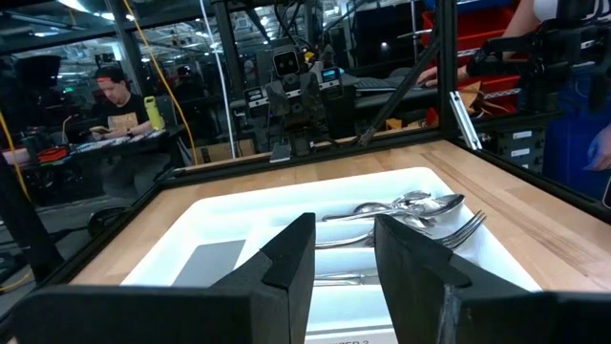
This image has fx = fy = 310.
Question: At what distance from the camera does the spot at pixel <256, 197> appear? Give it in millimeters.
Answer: roughly 494 millimeters

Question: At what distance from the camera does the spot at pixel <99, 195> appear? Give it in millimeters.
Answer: roughly 3466 millimeters

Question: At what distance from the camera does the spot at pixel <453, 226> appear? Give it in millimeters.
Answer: roughly 335 millimeters

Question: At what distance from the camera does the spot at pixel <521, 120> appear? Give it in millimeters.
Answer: roughly 772 millimeters

